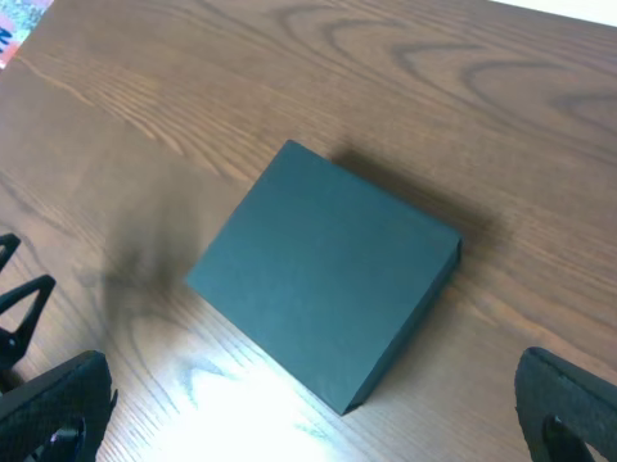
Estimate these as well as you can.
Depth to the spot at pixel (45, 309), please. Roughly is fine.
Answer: approx. 58 centimeters
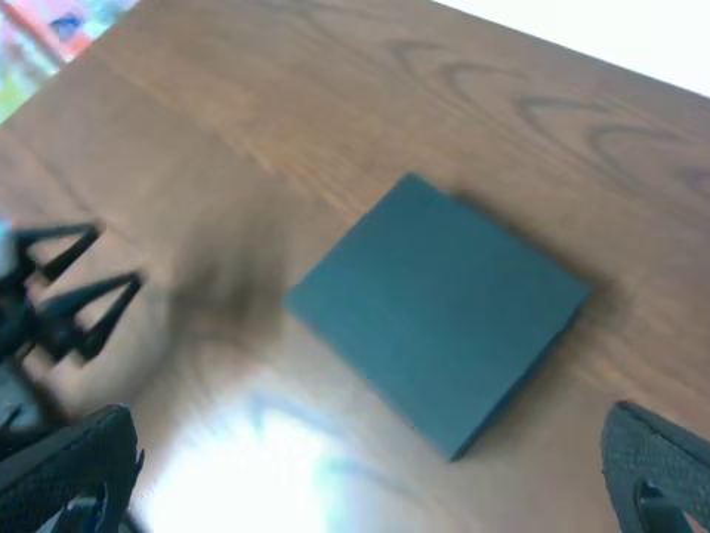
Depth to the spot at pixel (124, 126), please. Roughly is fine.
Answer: approx. 74 centimeters
